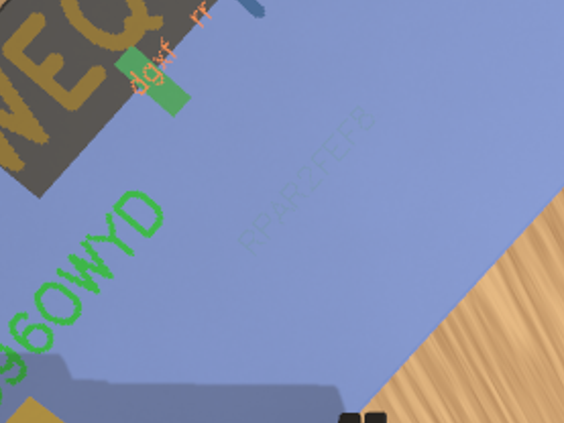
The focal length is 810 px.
What depth does the camera see the surface at (560, 326) at? Measure in inches. Use a full sentence.
Seen from the camera, the surface at (560, 326) lies at a depth of 9.1 inches.
Does the box seen at (206, 214) sit beyond the 3 inches mark from the camera?
Yes
Please tell me the depth of the surface at (312, 395) as seen from the camera. Measure in inches. Use a full sentence.
Measured from the camera, the surface at (312, 395) is 5.4 inches away.
What's the distance between the box seen at (206, 214) and the surface at (550, 92)? Measure in inches. Use a full sentence.
In the real scene, the box seen at (206, 214) and the surface at (550, 92) are separated by 2.4 inches, point to point.
From where the camera sits, does the surface at (13, 155) lie nearer than the surface at (558, 318)?
Yes
Tell me how far into the scene the surface at (544, 116) sits, measured from the camera. Measure in inches. Use a full sentence.
From the lens, the surface at (544, 116) is about 5.3 inches away.
Length of the straight line joining the surface at (560, 326) and the surface at (13, 155)? Measure in inches. Use a full sentence.
The direct distance between the surface at (560, 326) and the surface at (13, 155) works out to 6.4 inches.
Can you measure the surface at (558, 318) to the surface at (544, 116)? Measure in inches. Use a full sentence.
The Euclidean distance from the surface at (558, 318) to the surface at (544, 116) measures 4.5 inches.
